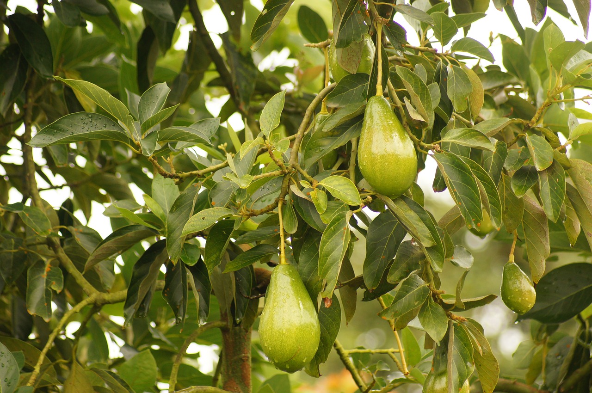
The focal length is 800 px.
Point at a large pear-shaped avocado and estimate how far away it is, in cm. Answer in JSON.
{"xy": [288, 321], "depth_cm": 98.6}
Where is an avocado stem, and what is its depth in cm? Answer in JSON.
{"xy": [379, 58], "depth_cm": 105.7}
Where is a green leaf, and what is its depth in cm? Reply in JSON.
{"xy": [80, 131], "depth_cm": 113.3}
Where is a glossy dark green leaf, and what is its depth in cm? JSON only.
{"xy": [536, 236], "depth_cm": 120.0}
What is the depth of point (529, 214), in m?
1.214
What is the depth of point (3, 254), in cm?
152.0
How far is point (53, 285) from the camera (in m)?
1.453
